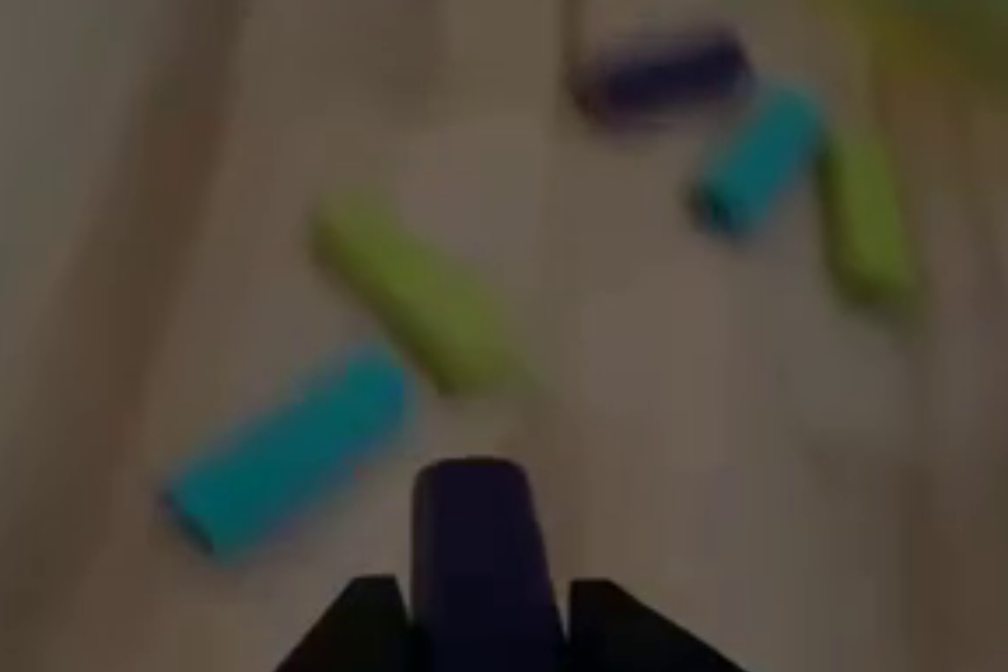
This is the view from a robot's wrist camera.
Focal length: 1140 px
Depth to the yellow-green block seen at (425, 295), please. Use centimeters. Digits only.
34.1

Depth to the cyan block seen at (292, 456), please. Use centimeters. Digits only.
30.5

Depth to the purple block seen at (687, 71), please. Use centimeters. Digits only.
42.7

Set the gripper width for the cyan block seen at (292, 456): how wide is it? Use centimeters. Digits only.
2.7

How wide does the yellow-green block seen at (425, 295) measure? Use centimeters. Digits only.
2.8

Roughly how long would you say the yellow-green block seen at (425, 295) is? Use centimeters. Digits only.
7.7

